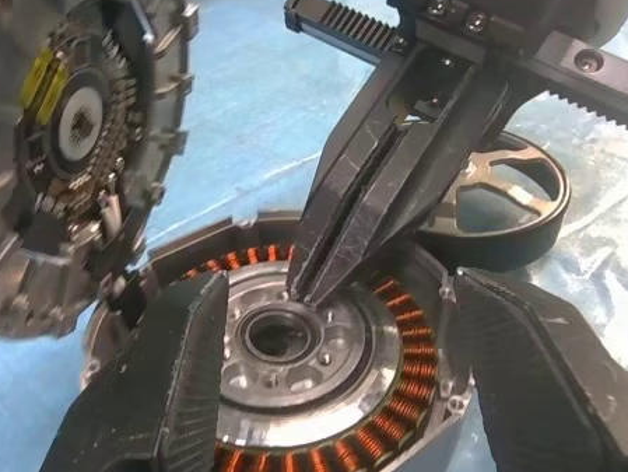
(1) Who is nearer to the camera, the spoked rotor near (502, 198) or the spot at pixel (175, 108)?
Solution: The spot at pixel (175, 108)
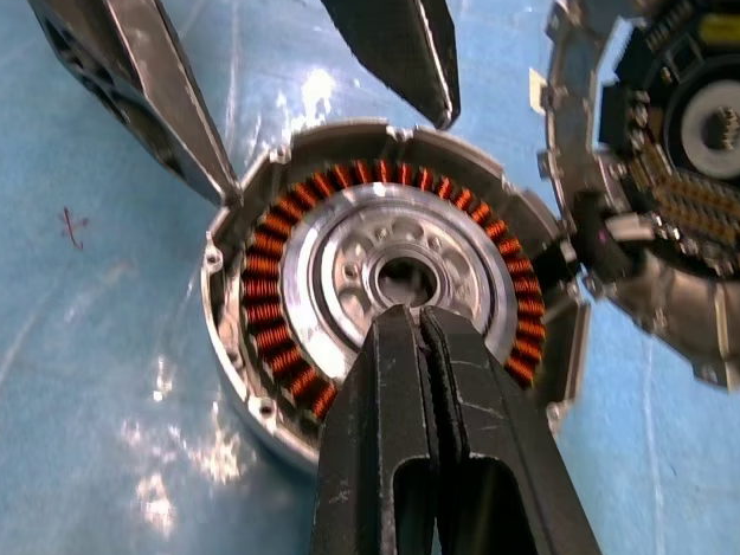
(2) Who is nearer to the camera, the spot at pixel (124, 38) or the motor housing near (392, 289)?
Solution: The spot at pixel (124, 38)
